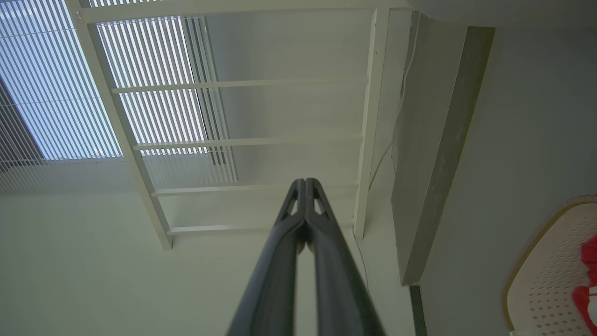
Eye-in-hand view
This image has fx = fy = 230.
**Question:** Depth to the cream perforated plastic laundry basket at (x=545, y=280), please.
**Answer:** 0.345 m

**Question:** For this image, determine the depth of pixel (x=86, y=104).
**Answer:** 0.988 m

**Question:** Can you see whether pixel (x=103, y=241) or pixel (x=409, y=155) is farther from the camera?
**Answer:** pixel (x=103, y=241)

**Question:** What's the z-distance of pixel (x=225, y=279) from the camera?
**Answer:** 0.950 m

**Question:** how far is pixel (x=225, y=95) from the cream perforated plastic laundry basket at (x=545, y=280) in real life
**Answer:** 1.040 m

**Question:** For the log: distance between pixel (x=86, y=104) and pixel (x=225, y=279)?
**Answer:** 0.996 m

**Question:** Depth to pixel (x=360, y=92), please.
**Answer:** 0.948 m

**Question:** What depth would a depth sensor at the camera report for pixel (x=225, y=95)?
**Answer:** 0.944 m

